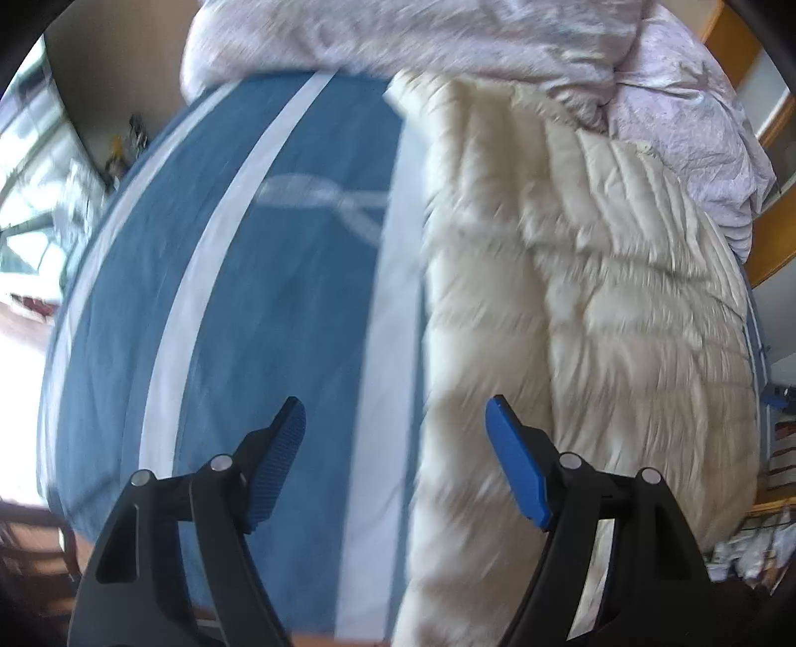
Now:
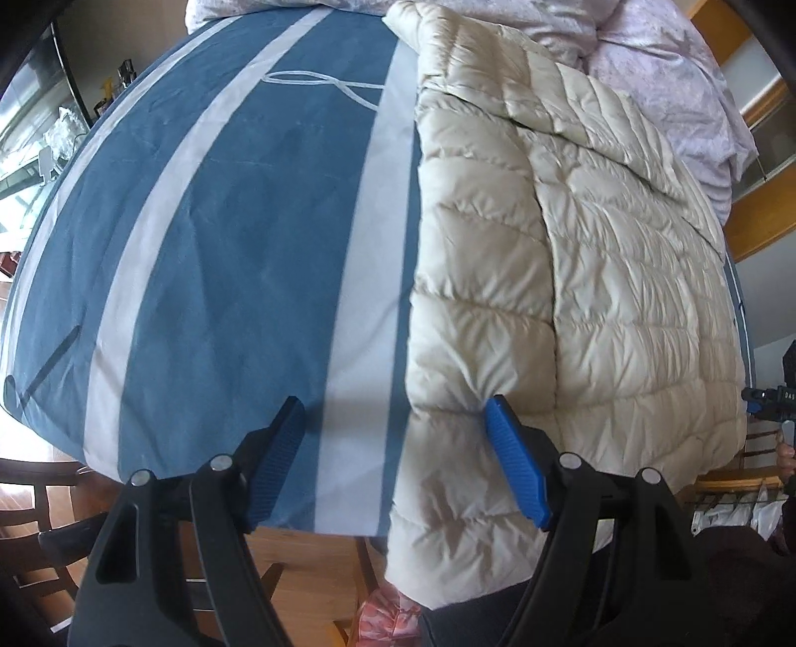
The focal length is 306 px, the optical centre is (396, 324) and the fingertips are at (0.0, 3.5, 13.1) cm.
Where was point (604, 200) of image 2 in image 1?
[623, 327]
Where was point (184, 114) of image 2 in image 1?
[179, 241]
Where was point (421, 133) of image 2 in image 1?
[428, 285]
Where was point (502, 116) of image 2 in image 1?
[518, 245]
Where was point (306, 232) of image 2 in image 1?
[314, 418]
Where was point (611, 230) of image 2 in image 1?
[625, 369]
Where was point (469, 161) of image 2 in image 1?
[480, 329]
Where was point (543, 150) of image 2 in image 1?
[562, 280]
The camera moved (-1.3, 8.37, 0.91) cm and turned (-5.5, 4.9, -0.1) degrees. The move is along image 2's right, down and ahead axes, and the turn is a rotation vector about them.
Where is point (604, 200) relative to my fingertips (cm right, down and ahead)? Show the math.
Match in image 1: (623, 327)
Lens distortion: too large to triangulate
Depth ≈ 19.0 cm
Right of the camera ≈ 16.8 cm
Down from the camera ≈ -10.0 cm
Offset = (right, down, depth) - fingertips = (16.8, -10.0, 19.0) - (0.0, 3.5, 13.1) = (16.8, -13.5, 5.9) cm
Between the fingers? no
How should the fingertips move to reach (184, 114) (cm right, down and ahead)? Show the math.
Match in image 1: (179, 241)
Lens distortion: too large to triangulate
Depth ≈ 15.0 cm
Right of the camera ≈ -16.4 cm
Down from the camera ≈ -16.3 cm
Offset = (right, down, depth) - fingertips = (-16.4, -16.3, 15.0) - (0.0, 3.5, 13.1) = (-16.4, -19.8, 1.9) cm
Between the fingers? no
